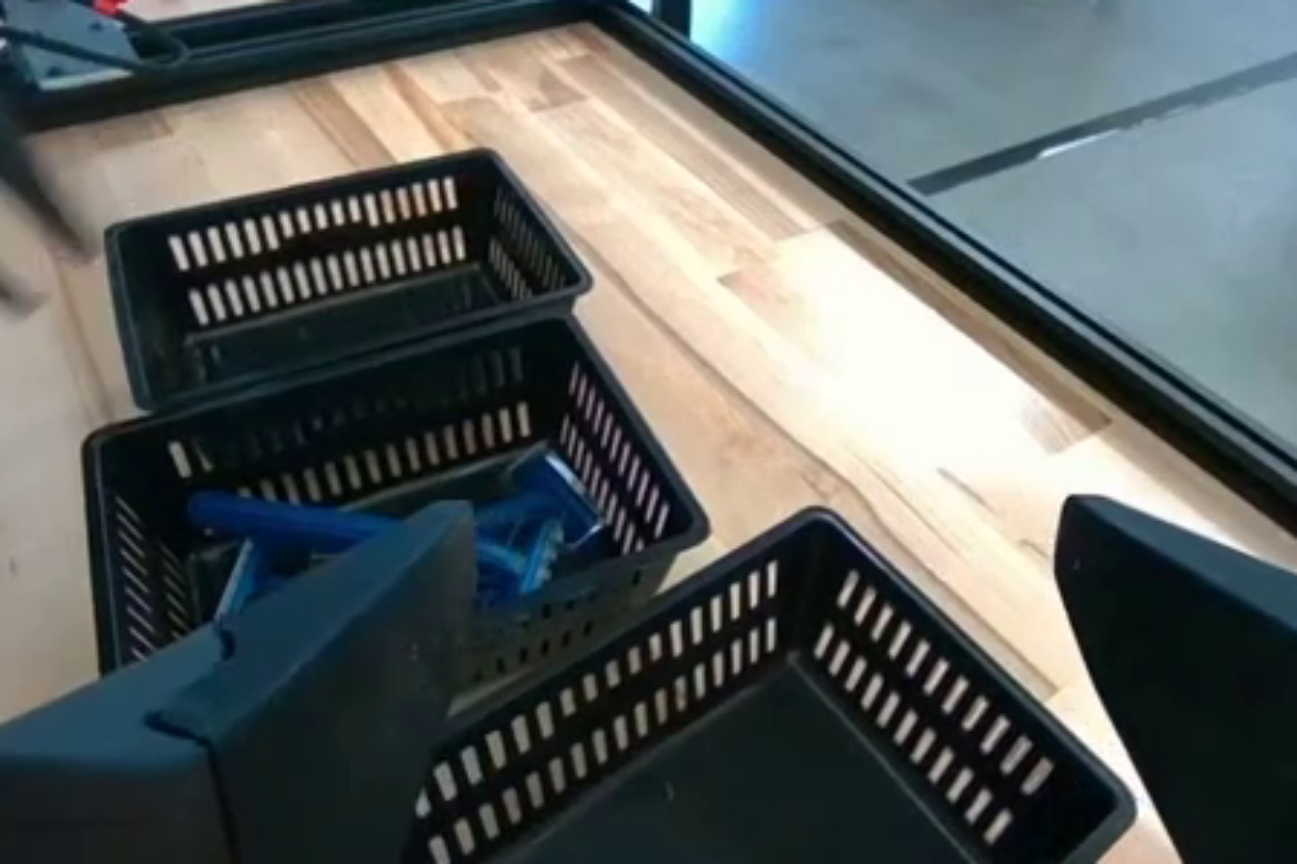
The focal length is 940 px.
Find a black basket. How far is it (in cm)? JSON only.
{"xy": [278, 281], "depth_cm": 39.1}
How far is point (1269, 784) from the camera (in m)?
0.075
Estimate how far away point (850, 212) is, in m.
0.491
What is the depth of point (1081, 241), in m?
2.036
